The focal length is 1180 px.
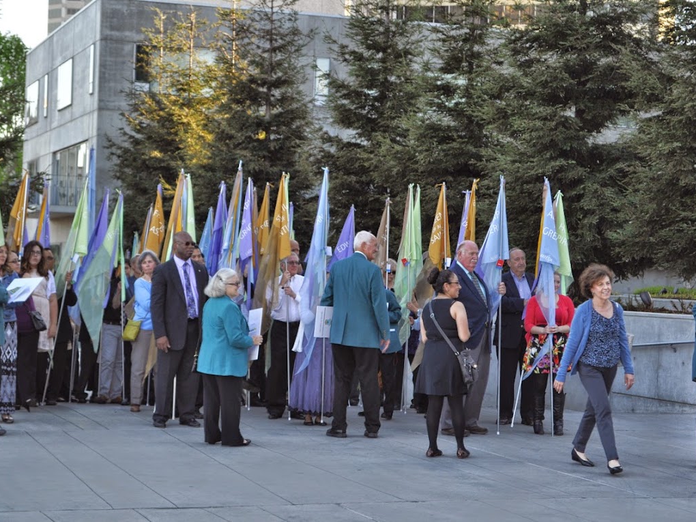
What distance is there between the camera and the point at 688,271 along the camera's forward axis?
21529mm

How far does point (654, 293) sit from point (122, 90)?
69.7 feet

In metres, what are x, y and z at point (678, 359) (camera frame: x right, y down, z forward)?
(4.65, 1.39, 16.68)

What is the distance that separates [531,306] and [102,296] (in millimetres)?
5957

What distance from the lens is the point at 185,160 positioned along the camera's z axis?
37.0 meters

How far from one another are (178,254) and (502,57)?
1374 centimetres

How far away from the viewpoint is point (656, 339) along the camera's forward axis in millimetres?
17239

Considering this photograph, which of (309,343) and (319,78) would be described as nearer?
(309,343)

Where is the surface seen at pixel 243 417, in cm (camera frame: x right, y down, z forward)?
(-125, 187, 1407)

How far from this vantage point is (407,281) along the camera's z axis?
51.4ft

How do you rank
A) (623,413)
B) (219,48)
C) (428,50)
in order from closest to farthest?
(623,413), (428,50), (219,48)

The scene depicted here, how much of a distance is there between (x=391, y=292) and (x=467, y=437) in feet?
7.25

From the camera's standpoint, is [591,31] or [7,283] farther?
[591,31]

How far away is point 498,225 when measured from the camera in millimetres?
13785

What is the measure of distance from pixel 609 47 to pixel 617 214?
3.77 meters

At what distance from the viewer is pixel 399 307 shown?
13651mm

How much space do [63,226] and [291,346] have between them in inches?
1653

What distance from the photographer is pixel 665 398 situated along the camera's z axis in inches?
667

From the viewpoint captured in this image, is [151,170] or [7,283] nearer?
[7,283]

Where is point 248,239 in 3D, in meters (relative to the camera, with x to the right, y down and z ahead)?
(-1.28, -0.27, 15.18)

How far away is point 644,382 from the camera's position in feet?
56.9

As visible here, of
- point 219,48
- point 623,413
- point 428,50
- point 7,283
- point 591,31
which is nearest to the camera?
point 7,283

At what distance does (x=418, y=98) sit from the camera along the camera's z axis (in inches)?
1123
